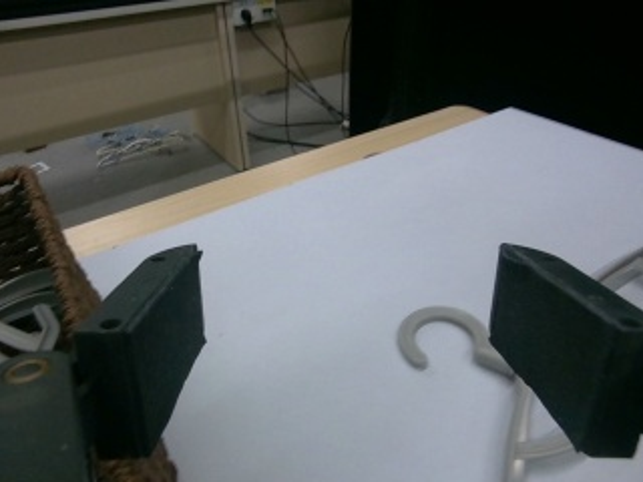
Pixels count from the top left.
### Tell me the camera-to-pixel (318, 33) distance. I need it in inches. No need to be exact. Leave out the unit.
69

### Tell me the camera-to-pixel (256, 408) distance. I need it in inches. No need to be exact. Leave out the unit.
11

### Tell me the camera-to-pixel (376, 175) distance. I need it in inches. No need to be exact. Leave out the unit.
21

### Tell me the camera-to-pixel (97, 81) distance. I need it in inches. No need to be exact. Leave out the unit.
56

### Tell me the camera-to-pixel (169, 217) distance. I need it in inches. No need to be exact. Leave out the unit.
19

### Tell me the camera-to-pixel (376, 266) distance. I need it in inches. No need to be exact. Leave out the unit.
15

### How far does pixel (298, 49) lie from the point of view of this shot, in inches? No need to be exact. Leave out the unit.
69

